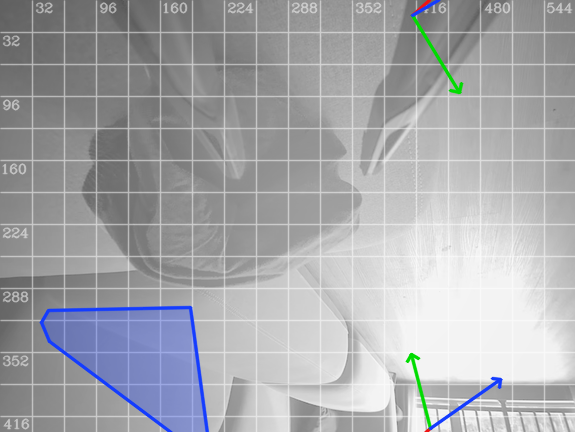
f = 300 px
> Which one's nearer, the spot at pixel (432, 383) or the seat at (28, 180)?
Of the spot at pixel (432, 383) and the seat at (28, 180), the one in front from the camera's view is the seat at (28, 180).
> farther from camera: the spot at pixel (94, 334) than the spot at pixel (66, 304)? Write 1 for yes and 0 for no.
1
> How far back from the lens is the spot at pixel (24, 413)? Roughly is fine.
Relative to the camera, the spot at pixel (24, 413) sits at a depth of 74 centimeters.
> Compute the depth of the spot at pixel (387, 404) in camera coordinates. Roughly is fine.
The spot at pixel (387, 404) is at a depth of 225 centimeters.
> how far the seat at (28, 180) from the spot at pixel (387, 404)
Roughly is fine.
The 3D distance between the seat at (28, 180) and the spot at pixel (387, 404) comes to 268 centimeters.
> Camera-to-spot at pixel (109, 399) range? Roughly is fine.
The distance between the camera and the spot at pixel (109, 399) comes out to 93 centimeters.
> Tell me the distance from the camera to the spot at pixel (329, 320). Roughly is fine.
From the viewpoint of this photo, the spot at pixel (329, 320) is 119 centimeters away.
